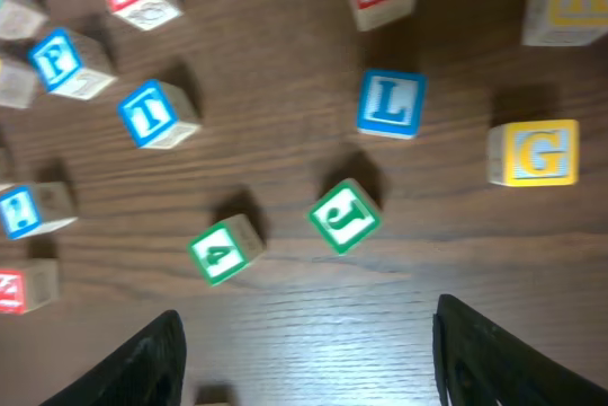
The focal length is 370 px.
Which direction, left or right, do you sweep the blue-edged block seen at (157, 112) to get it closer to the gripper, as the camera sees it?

right

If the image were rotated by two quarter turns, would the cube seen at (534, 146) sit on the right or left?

left

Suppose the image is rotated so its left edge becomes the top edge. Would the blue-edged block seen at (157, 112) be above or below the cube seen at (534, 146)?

above

